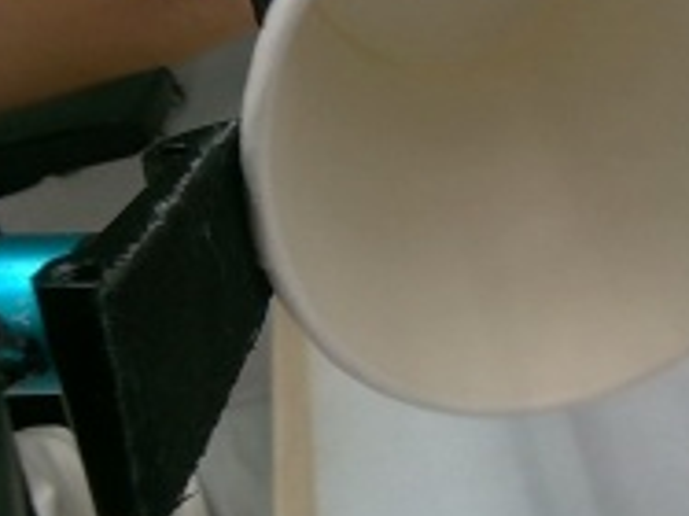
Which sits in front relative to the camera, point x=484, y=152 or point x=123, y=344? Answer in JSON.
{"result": "point x=123, y=344"}

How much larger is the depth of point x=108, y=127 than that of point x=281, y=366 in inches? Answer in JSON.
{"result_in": 5.1}

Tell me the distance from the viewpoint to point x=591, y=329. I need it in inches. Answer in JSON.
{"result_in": 5.3}

